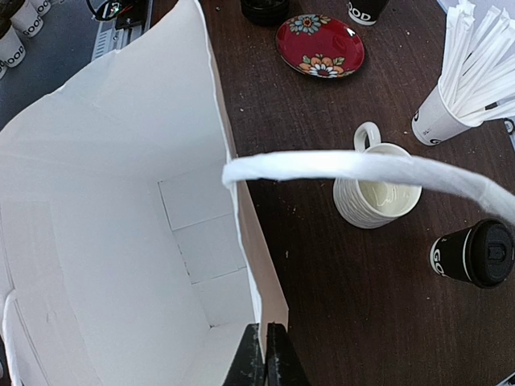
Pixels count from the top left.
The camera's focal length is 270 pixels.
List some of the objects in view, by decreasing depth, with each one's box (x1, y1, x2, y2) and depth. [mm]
- red floral plate: [276, 14, 365, 78]; 428 mm
- white paper cup: [412, 82, 475, 146]; 339 mm
- white ceramic mug: [333, 122, 422, 229]; 291 mm
- black paper cup: [430, 220, 515, 289]; 236 mm
- white paper-wrapped straw: [441, 7, 459, 90]; 213 mm
- white paper-wrapped straw: [444, 15, 474, 106]; 212 mm

